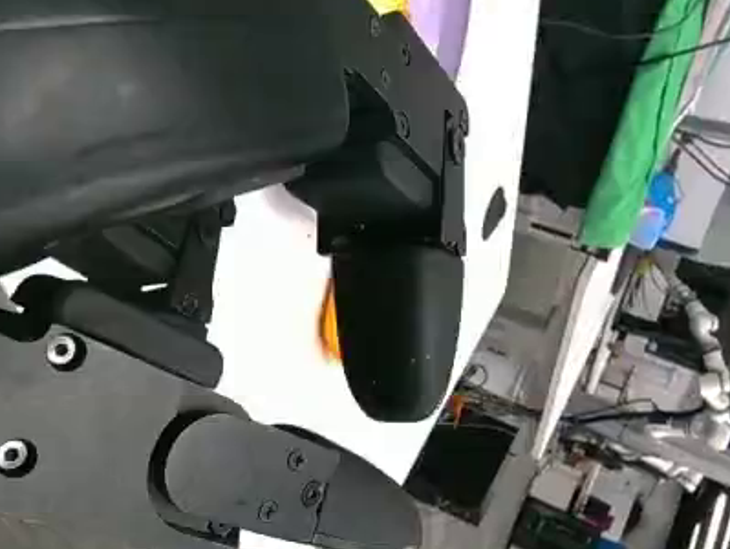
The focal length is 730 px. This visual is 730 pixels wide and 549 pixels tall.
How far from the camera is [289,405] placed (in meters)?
0.446

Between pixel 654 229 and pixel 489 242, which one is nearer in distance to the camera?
pixel 489 242

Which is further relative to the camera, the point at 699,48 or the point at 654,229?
the point at 654,229

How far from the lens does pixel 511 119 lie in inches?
27.24

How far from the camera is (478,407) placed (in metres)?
2.672

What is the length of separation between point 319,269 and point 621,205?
719mm

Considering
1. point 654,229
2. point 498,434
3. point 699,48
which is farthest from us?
point 498,434

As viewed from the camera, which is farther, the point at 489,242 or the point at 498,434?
the point at 498,434

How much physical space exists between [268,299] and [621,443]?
7.784ft

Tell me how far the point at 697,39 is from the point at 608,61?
19.5 cm

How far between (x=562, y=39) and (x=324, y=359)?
0.630 metres

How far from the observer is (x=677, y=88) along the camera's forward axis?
3.373 feet

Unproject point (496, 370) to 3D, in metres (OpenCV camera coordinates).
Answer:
(0.470, 0.347, 2.568)

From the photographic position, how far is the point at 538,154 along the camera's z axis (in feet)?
3.421

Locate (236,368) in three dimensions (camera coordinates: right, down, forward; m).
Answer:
(-0.066, 0.049, 0.372)

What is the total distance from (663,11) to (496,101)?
343mm

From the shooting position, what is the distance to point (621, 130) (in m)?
0.958

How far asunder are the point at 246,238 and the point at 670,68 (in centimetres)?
74.9

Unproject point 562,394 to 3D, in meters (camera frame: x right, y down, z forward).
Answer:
(0.424, 0.259, 1.536)

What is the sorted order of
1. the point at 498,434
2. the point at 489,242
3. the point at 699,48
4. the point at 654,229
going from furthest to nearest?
the point at 498,434 → the point at 654,229 → the point at 699,48 → the point at 489,242

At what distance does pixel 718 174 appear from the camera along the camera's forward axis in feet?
4.904

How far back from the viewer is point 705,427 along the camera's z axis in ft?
7.657

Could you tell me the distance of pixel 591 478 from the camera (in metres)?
5.095
